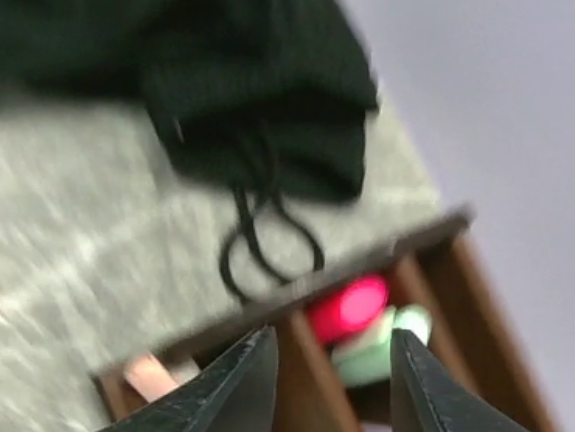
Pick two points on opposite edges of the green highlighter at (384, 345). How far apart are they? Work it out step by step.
True span ≈ 4.5 cm
Endpoints: (342, 378), (427, 312)
Span in pixels = √((427 − 342)² + (378 − 312)²) = 108 px
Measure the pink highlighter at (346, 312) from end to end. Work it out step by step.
True span ≈ 3.4 cm
Endpoints: (313, 332), (387, 289)
Span in pixels = √((387 − 313)² + (332 − 289)²) = 86 px
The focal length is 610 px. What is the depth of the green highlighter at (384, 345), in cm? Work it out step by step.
Depth = focal length × true span ÷ span in pixels = 610 × 4.5 ÷ 108 = 25.4 cm
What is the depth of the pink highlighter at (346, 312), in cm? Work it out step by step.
Depth = focal length × true span ÷ span in pixels = 610 × 3.4 ÷ 86 = 24.1 cm
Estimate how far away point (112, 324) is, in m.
0.30
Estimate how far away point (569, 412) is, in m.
0.44
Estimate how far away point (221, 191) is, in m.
0.36
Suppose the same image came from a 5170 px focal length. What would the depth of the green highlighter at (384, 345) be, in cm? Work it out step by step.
Depth = focal length × true span ÷ span in pixels = 5170 × 4.5 ÷ 108 = 215.4 cm
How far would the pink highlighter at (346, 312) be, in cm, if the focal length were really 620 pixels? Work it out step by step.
Depth = focal length × true span ÷ span in pixels = 620 × 3.4 ÷ 86 = 24.5 cm
